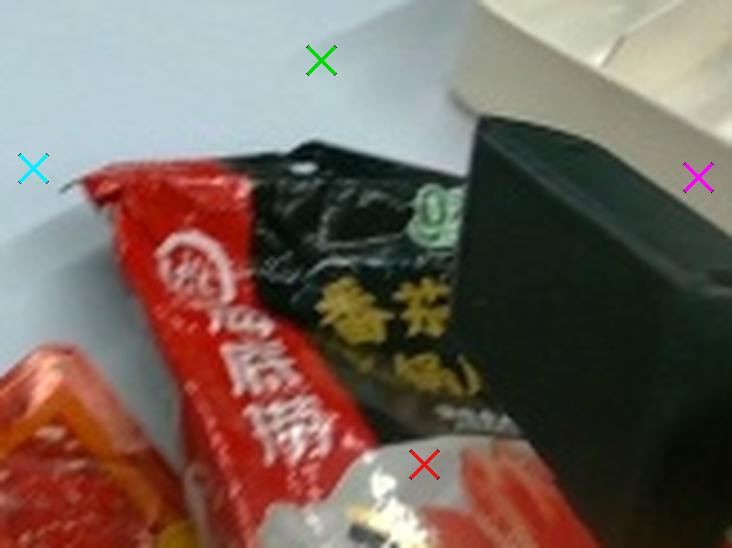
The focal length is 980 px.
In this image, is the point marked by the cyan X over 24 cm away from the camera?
yes
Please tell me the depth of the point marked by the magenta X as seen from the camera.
35.4 cm
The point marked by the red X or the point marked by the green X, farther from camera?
the point marked by the green X
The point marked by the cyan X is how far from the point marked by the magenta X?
22.3 cm
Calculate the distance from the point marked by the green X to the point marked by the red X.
22.8 cm
